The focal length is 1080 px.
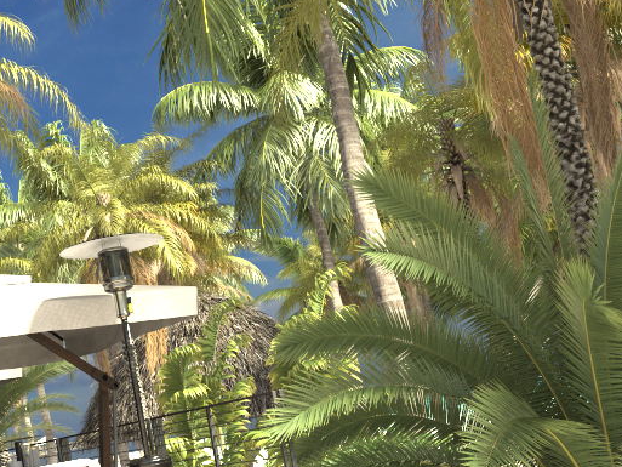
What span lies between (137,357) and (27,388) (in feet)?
17.9

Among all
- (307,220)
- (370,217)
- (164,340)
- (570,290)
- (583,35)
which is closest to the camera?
(570,290)

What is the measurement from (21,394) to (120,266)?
1559cm

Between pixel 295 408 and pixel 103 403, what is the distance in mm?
2107

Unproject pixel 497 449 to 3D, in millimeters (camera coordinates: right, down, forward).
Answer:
(1045, 1214, 6110)

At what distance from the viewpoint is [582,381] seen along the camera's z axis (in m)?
8.12

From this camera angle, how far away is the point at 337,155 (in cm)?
3118

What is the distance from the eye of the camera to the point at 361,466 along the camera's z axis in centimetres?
782

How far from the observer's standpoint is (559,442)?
7.17 meters

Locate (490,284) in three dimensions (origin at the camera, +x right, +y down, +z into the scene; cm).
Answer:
(127, 36, 774)

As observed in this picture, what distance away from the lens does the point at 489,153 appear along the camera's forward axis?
74.1 feet

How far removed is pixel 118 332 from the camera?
29.5 feet

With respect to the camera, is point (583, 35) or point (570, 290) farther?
point (583, 35)

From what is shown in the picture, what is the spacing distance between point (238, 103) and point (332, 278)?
52.7 feet

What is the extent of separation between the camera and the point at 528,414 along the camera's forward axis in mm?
6807

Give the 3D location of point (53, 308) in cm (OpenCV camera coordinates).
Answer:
(-176, 51, 725)

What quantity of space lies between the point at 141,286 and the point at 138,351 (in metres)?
18.8

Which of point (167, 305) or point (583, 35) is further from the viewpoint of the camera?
point (583, 35)

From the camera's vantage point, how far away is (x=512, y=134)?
10019 millimetres

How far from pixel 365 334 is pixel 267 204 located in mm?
23641

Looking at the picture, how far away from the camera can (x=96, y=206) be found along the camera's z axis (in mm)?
23886

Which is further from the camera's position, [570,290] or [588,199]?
[588,199]

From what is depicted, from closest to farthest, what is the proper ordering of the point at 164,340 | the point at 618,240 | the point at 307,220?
the point at 618,240 < the point at 164,340 < the point at 307,220
